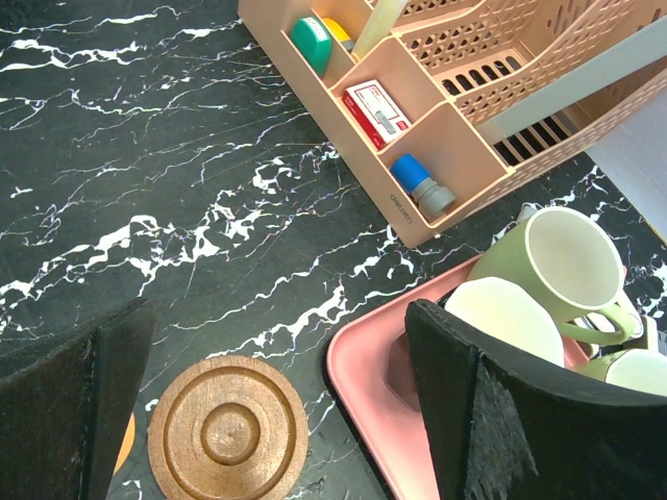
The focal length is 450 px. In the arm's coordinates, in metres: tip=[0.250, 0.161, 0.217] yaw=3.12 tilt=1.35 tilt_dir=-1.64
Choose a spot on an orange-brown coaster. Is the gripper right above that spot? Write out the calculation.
Orange-brown coaster: at (227, 434)
Going straight down, the gripper lands at: (227, 403)
Gap right in the picture ~ 0.001 m
Gap up in the picture ~ -0.021 m
Picture right, in the arm's axes = (cos(yaw), sin(yaw)) = (cos(3.12), sin(3.12)) = (-1.000, 0.022)
Picture up, in the arm's axes = (-sin(yaw), cos(yaw)) = (-0.022, -1.000)
Move = gap right * picture right + gap up * picture up = 0.001 * (-1.000, 0.022) + (-0.021) * (-0.022, -1.000) = (-0.001, 0.021) m
Target = tip + move = (0.250, 0.161) + (-0.001, 0.021) = (0.249, 0.182) m
Distance to move = sqrt((-0.001)**2 + 0.021**2) = 0.021 m
Lined up (within 0.02 m)? 0.021 >= 0.02, so no
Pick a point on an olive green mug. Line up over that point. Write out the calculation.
Olive green mug: at (552, 255)
Going straight down, the gripper lands at: (227, 403)
Gap right in the picture ~ 0.238 m
Gap up in the picture ~ 0.103 m
Picture right, in the arm's axes = (cos(yaw), sin(yaw)) = (cos(3.12), sin(3.12)) = (-1.000, 0.022)
Picture up, in the arm's axes = (-sin(yaw), cos(yaw)) = (-0.022, -1.000)
Move = gap right * picture right + gap up * picture up = 0.238 * (-1.000, 0.022) + 0.103 * (-0.022, -1.000) = (-0.240, -0.098) m
Target = tip + move = (0.250, 0.161) + (-0.240, -0.098) = (0.010, 0.063) m
Distance to move = sqrt((-0.240)**2 + (-0.098)**2) = 0.259 m
Lined up before moving (within 0.02 m)? 0.259 >= 0.02, so no
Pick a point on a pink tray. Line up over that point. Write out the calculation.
Pink tray: at (369, 359)
Going straight down, the gripper lands at: (227, 403)
Gap right in the picture ~ 0.111 m
Gap up in the picture ~ 0.036 m
Picture right, in the arm's axes = (cos(yaw), sin(yaw)) = (cos(3.12), sin(3.12)) = (-1.000, 0.022)
Picture up, in the arm's axes = (-sin(yaw), cos(yaw)) = (-0.022, -1.000)
Move = gap right * picture right + gap up * picture up = 0.111 * (-1.000, 0.022) + 0.036 * (-0.022, -1.000) = (-0.112, -0.034) m
Target = tip + move = (0.250, 0.161) + (-0.112, -0.034) = (0.138, 0.127) m
Distance to move = sqrt((-0.112)**2 + (-0.034)**2) = 0.117 m
Lined up before moving (within 0.02 m)? 0.117 >= 0.02, so no
